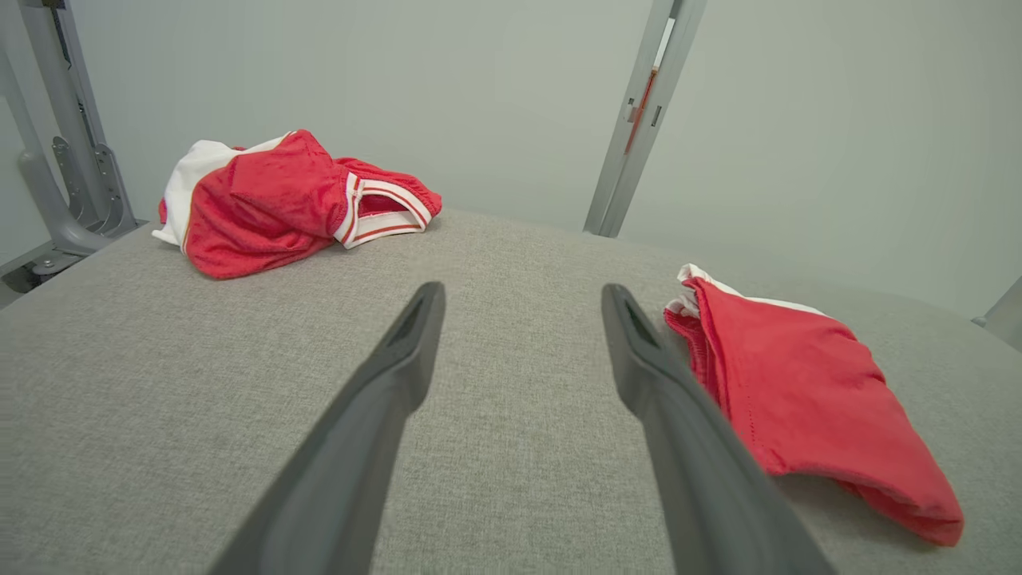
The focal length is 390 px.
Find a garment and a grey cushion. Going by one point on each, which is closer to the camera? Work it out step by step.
Garment: pixel (271, 200), depth ≈ 28.9 cm
Grey cushion: pixel (176, 370), depth ≈ 21.5 cm
Comparison: 21.5 < 28.9
Answer: grey cushion
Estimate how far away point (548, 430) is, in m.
0.23
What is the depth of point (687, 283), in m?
0.29
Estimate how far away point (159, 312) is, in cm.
24.8
